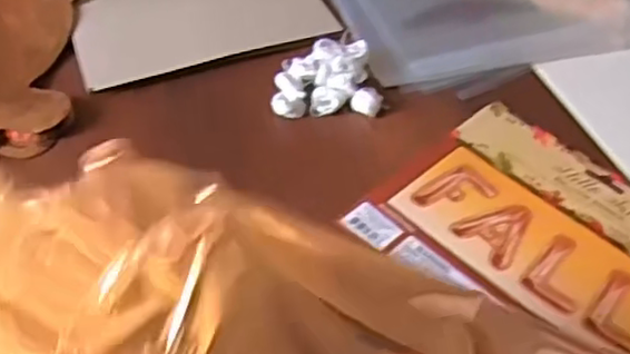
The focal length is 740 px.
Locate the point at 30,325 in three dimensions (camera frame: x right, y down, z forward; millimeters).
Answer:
(-103, 54, 273)

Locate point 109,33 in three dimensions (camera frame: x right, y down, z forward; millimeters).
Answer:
(-159, -111, 573)

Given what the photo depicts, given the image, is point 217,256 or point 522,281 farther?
point 522,281

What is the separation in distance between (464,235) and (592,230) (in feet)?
0.26

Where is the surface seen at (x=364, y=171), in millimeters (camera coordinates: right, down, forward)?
(32, -3, 480)

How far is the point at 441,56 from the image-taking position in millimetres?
562

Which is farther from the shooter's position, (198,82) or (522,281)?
(198,82)

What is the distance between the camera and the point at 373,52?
0.57 meters

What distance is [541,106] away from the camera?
52.7cm

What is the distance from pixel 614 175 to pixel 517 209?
0.08 m

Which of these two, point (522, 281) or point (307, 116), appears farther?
point (307, 116)

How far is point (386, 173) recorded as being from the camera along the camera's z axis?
480 mm

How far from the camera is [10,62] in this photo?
0.55m

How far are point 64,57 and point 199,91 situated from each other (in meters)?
0.11

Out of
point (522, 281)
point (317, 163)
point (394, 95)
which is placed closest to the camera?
point (522, 281)

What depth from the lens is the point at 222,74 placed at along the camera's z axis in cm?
54.8

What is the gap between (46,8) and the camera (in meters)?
0.60

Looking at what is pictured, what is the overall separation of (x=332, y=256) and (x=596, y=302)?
8.18 inches

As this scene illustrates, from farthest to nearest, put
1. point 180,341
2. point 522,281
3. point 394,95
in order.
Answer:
point 394,95 → point 522,281 → point 180,341

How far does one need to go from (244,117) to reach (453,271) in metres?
0.18

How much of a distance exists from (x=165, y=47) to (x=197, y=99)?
2.62 inches

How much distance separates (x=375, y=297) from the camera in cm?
27.1

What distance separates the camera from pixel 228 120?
503 mm
